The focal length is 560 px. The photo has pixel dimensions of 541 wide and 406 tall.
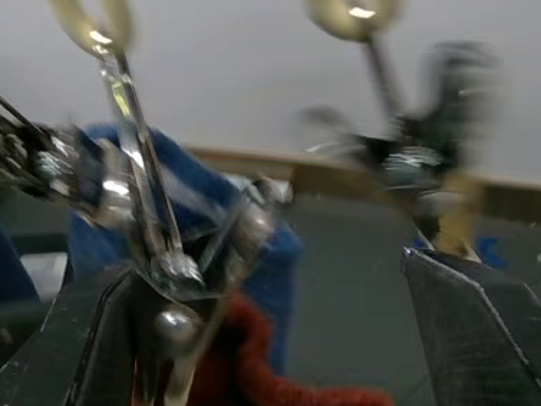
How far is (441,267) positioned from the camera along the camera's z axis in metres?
0.10

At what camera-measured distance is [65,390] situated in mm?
64

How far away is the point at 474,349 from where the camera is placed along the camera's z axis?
0.266 ft

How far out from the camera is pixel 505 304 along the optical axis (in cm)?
7.8

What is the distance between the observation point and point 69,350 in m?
0.07

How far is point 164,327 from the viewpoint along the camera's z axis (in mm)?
98

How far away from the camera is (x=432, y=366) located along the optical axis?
0.10 metres

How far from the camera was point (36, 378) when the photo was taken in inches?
2.63
